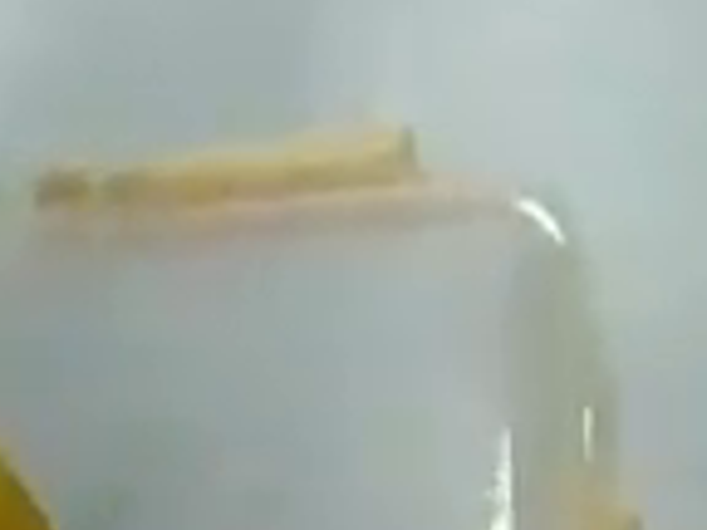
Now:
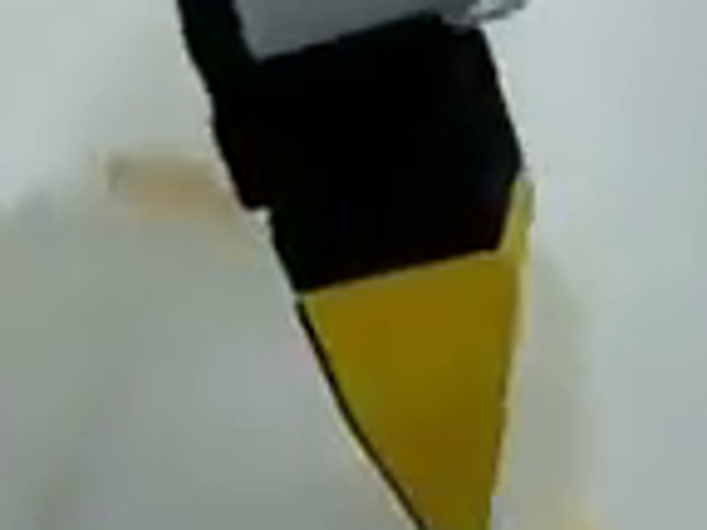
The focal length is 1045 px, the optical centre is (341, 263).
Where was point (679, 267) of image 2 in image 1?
out of view
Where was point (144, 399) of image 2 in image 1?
[160, 421]
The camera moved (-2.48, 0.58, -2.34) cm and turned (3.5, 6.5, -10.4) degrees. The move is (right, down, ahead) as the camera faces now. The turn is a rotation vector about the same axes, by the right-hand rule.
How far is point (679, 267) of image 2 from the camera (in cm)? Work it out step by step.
In image 1: out of view, so can't triangulate
Depth ≈ 25.0 cm
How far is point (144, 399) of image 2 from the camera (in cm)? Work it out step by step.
In image 1: (160, 421)
Lens distortion: small
With the camera's turn undone = (160, 421) rotated by (-3.5, -6.5, 10.4) degrees = (0, 444)
Shift in x = 0 - 144 = -144 px
Pixels from centre = 0 - 341 = -341 px
Depth = (focal length * move right - pixels from centre * move ahead) / shift = (1045 * (-2.48) - (-341) * (-2.34)) / (-144) = (-2591.6 - 797.94) / (-144) = -3389.54 / (-144) = 23.5 cm
